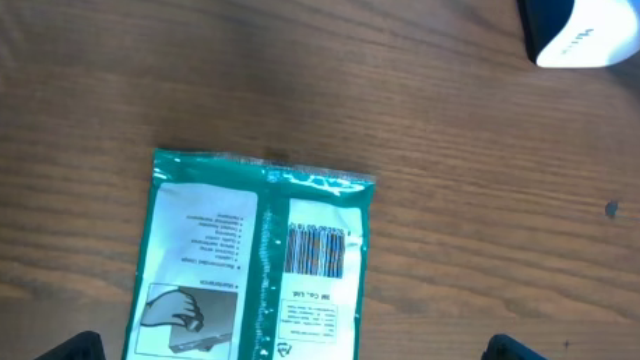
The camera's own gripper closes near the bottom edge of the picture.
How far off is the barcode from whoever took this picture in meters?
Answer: 0.277m
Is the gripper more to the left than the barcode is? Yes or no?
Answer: yes
